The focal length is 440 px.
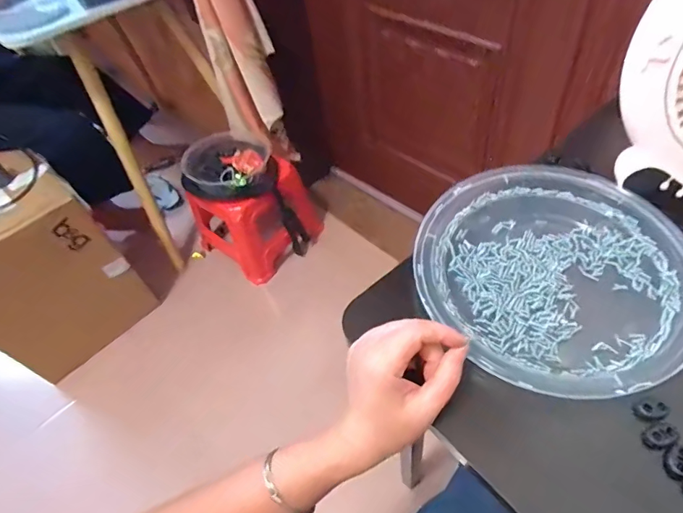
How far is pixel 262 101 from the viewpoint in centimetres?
136.9

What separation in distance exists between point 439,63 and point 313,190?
59.9cm

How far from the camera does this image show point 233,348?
1753 mm

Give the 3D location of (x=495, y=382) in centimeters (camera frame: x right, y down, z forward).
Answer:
(15.9, 13.0, 44.4)

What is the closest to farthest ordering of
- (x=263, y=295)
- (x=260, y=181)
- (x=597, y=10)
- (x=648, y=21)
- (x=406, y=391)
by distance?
(x=406, y=391)
(x=648, y=21)
(x=597, y=10)
(x=260, y=181)
(x=263, y=295)

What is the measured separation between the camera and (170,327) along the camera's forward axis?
1608 millimetres

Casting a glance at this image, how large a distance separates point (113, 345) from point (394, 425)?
4.891ft

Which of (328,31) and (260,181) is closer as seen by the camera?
(260,181)

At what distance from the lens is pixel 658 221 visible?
0.398 m

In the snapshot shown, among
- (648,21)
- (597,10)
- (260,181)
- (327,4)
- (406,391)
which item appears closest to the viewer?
(406,391)

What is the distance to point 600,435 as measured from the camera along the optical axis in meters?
0.402

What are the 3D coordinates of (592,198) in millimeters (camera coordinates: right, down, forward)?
(253, -59, 428)

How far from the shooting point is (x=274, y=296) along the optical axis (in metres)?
1.718

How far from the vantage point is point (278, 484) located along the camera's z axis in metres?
0.332

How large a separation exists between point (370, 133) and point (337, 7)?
40.6 cm

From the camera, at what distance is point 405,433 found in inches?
12.16

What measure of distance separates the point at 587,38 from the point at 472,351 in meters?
0.493

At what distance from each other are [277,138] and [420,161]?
0.540m

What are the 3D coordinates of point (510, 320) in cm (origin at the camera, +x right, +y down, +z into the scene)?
(14.1, 5.3, 35.8)

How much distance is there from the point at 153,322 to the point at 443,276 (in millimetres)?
1398

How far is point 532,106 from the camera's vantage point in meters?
0.948

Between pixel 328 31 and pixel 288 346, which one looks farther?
pixel 288 346

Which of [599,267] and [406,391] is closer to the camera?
[406,391]
